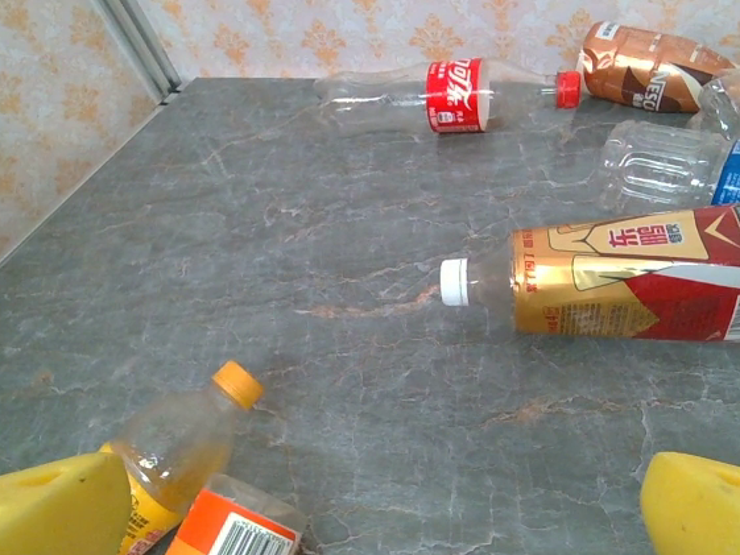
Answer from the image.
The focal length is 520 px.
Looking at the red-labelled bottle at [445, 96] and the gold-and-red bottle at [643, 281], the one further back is the red-labelled bottle.
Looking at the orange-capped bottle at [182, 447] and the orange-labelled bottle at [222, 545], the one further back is the orange-capped bottle.
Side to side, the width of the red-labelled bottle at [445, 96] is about 6.0 centimetres.
